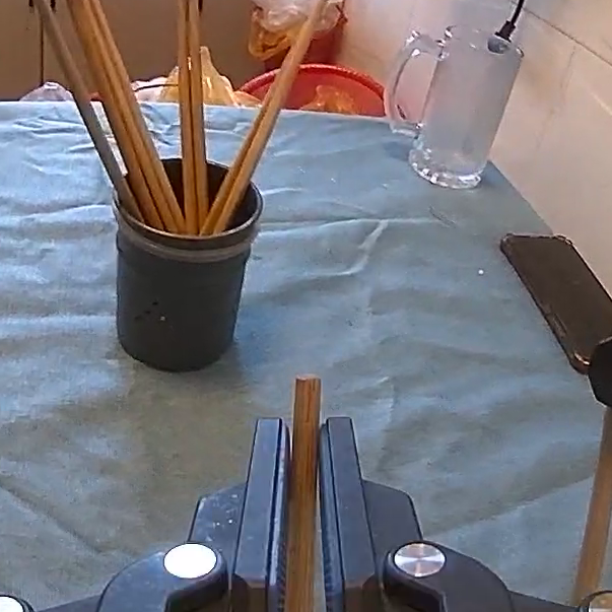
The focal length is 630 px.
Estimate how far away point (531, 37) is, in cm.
76.3
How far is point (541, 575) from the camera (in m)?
0.30
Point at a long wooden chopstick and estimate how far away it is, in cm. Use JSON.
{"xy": [132, 201], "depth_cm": 31.9}
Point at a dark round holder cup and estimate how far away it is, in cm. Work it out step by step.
Pixel: (177, 283)
Edge pixels: (117, 279), (243, 277)
Apparent size = sqrt((243 - 117)**2 + (279 - 277)**2) = 126 px
Actual size ~ 7.0 cm
Distance from the camera = focal length * actual size / apparent size = 630 * 7.0 / 126 = 35.0 cm
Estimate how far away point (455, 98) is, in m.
0.58
